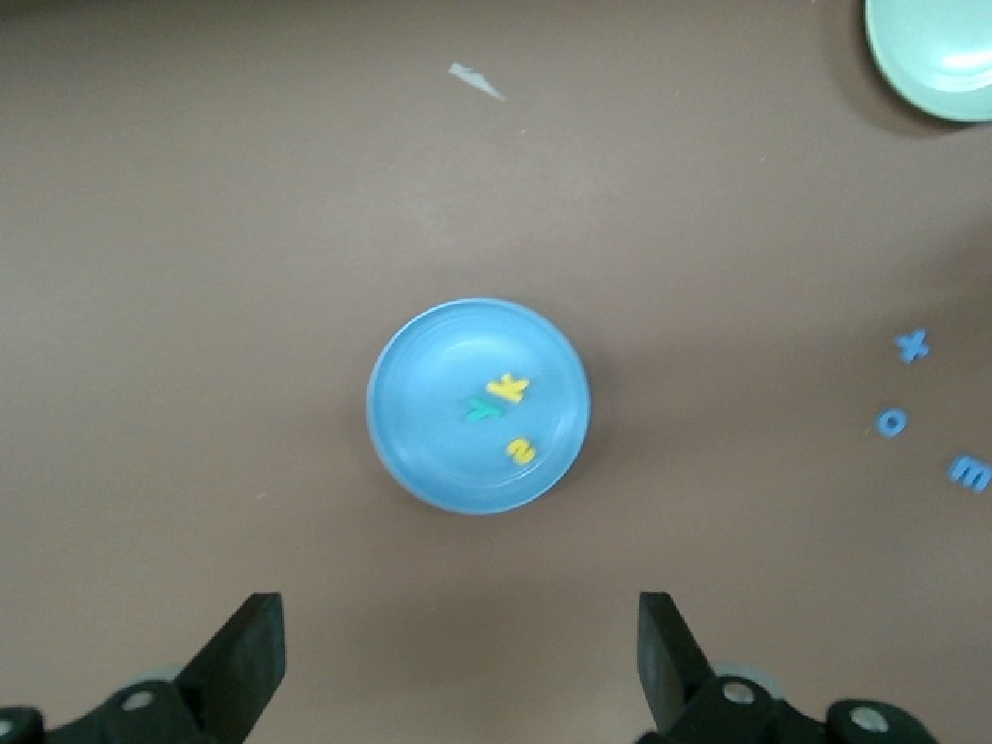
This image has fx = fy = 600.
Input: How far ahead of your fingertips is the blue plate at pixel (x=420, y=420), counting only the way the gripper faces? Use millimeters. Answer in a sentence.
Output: Counting only the direction the gripper points, the blue plate at pixel (x=420, y=420) is ahead of the jaw tips by 393 mm.
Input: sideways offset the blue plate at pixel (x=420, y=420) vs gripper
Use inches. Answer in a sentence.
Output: Seen from the wrist camera, the blue plate at pixel (x=420, y=420) is offset from the fingertips by 2.5 in left.
